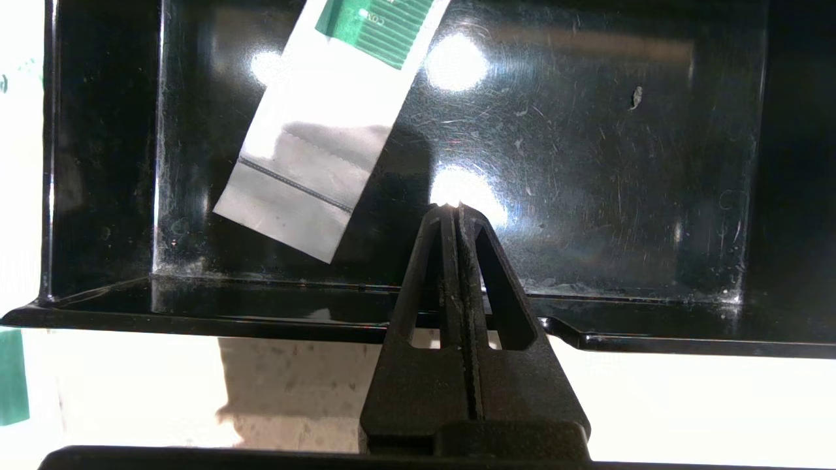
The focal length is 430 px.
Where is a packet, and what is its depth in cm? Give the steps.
Pixel: (326, 124)
Edge pixels: (272, 79), (390, 133)
Apparent span = √((390 - 272)² + (133 - 79)²) = 130 px
Real span ≈ 4.0 cm
Depth = focal length × real span / apparent span = 430 × 4.0 / 130 = 13.2 cm
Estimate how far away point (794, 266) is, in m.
0.131
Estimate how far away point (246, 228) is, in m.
0.136
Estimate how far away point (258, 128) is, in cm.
13.4
